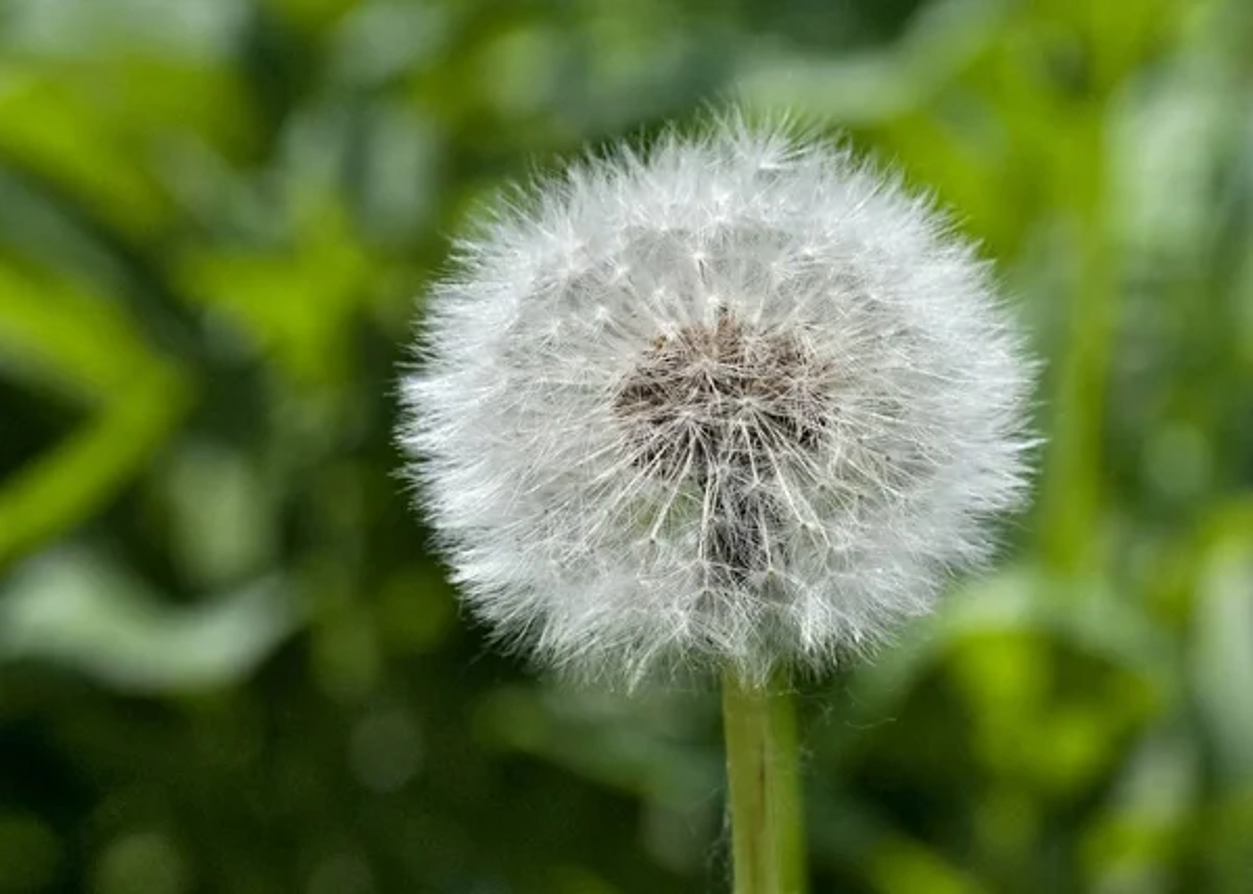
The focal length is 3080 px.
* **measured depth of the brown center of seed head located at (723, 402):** 8.3 inches
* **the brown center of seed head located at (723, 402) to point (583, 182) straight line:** 1.1 inches
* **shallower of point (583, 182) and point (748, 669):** point (748, 669)
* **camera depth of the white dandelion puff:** 8.3 inches
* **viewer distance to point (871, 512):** 8.3 inches
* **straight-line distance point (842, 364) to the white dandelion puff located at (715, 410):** 0.4 inches
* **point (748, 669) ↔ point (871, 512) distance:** 0.8 inches
